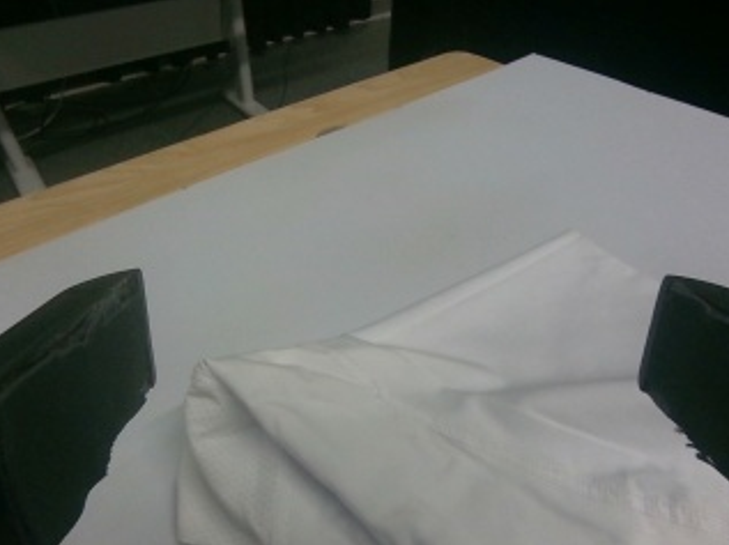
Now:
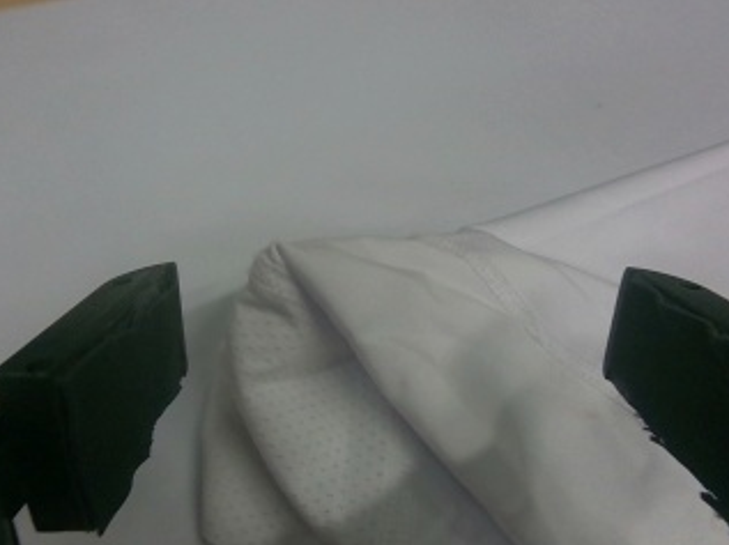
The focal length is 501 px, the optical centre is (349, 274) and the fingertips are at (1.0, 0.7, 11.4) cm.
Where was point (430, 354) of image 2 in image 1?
[300, 410]
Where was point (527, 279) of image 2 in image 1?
[373, 361]
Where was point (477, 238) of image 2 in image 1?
[343, 340]
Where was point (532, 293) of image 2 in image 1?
[376, 369]
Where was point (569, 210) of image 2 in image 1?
[414, 312]
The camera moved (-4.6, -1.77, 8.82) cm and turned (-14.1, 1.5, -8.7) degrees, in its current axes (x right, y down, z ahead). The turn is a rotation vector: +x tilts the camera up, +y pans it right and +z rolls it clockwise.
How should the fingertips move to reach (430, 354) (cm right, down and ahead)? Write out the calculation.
Match in image 1: (300, 410)
Lens distortion: small
With the camera's turn undone = (300, 410) rotated by (14.1, -1.5, 8.7) degrees = (278, 275)
Shift in x = 278 - 430 = -152 px
Pixels from centre = 278 - 349 = -71 px
Depth = (focal length * move right - pixels from centre * move ahead) / shift = (501 * (-4.6) - (-71) * 8.82) / (-152) = (-2304.6 - (-626.22)) / (-152) = -1678.38 / (-152) = 11.0 cm
Right of the camera = (x - centre x) * depth / focal length = (430 - 349) * 11.0 / 501 = 1.8 cm
Down from the camera = (y - centre y) * depth / focal length = (354 - 274) * 11.0 / 501 = 1.8 cm
From the fingertips = (right, down, depth) - fingertips = (1.8, 1.8, 11.0) - (1.0, 0.7, 11.4) = (0.8, 1.1, -0.4) cm
Between the fingers? yes
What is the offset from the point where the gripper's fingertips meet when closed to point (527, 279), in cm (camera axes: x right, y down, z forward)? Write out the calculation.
Match in image 1: (373, 361)
Lens distortion: small
With the camera's turn undone = (373, 361) rotated by (14.1, -1.5, 8.7) degrees = (356, 239)
Shift in x = 356 - 527 = -171 px
Pixels from centre = 356 - 349 = 7 px
Depth = (focal length * move right - pixels from centre * move ahead) / shift = (501 * (-4.6) - 7 * 8.82) / (-171) = (-2304.6 - 61.74) / (-171) = -2366.34 / (-171) = 13.8 cm
Right of the camera = (x - centre x) * depth / focal length = (527 - 349) * 13.8 / 501 = 4.9 cm
Down from the camera = (y - centre y) * depth / focal length = (279 - 274) * 13.8 / 501 = 0.1 cm
From the fingertips = (right, down, depth) - fingertips = (4.9, 0.1, 13.8) - (1.0, 0.7, 11.4) = (3.9, -0.6, 2.4) cm
Between the fingers? no
